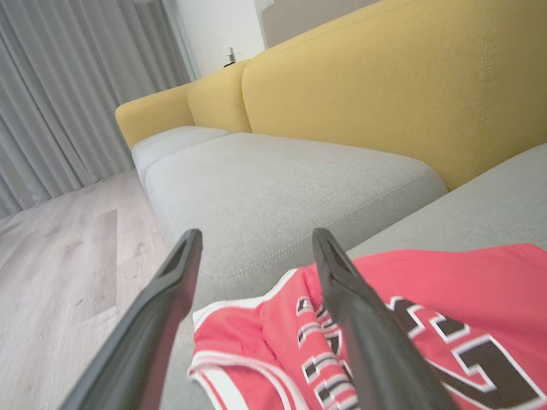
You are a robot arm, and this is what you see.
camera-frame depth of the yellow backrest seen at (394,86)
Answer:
667 mm
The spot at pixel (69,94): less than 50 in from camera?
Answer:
no
